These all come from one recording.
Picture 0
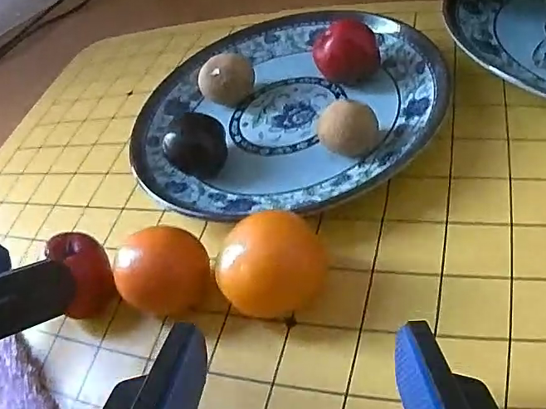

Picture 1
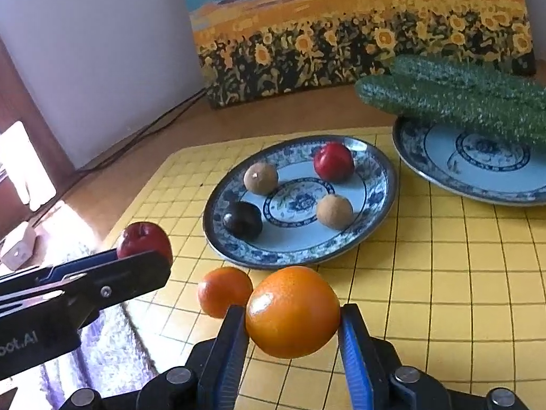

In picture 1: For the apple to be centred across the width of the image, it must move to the right.
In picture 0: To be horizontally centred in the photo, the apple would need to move right.
